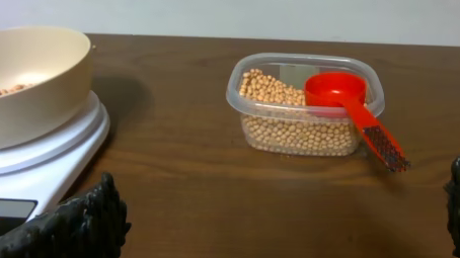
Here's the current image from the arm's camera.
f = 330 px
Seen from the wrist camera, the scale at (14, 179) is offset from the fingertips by 9.1 inches left.
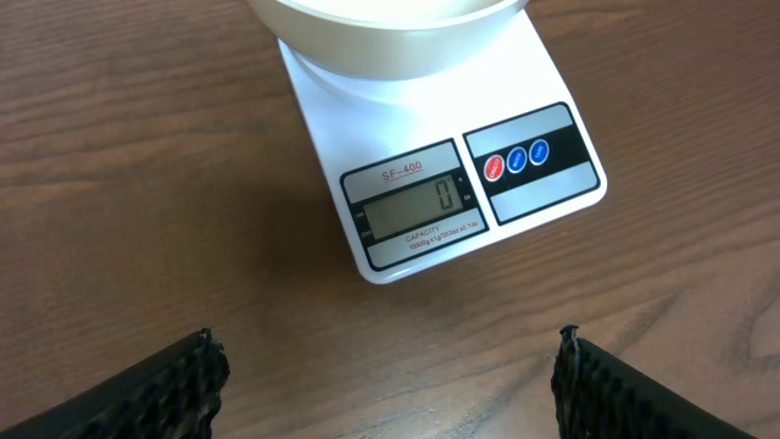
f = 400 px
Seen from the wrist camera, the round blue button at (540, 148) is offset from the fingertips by 3.3 inches right.
